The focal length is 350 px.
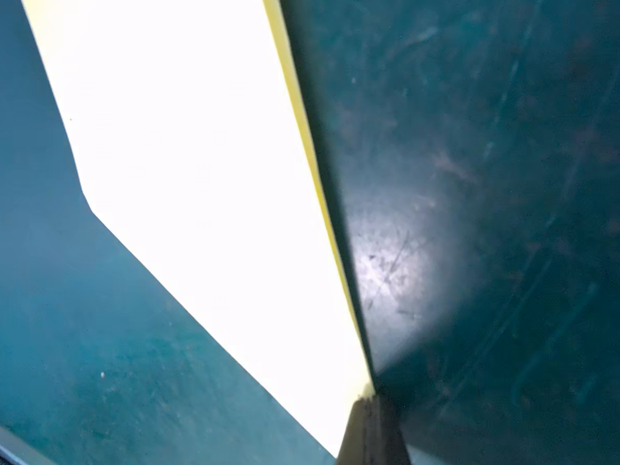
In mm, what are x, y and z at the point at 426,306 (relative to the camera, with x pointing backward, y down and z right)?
(-79, 16, 28)

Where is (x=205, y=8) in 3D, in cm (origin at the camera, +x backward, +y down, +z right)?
(-8.7, -5.1, -2.4)

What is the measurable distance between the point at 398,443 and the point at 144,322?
11.0cm

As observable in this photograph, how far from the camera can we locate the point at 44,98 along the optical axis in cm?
13.6

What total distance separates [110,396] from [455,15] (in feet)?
0.67

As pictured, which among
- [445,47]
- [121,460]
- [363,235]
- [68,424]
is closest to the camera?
[445,47]

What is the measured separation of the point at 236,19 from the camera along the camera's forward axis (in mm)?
83

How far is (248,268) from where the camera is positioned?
107 mm

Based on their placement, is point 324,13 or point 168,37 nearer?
point 324,13

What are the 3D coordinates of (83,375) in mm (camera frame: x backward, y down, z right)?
(-191, 65, -107)

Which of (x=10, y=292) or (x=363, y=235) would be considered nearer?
(x=363, y=235)

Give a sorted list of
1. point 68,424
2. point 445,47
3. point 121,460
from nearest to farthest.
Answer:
point 445,47, point 121,460, point 68,424

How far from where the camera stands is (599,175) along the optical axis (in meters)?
0.05

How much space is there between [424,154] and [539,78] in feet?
0.08

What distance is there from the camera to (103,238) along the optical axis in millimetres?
143

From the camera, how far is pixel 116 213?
0.440 feet

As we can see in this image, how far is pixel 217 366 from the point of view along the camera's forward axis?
13.1 centimetres

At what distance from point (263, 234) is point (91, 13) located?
3.08 inches

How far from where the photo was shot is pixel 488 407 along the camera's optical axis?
0.08m

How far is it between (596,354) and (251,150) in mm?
89

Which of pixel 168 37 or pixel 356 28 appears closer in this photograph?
pixel 356 28

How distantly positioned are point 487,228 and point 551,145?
0.02 m

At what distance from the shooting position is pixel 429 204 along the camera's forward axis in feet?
0.23
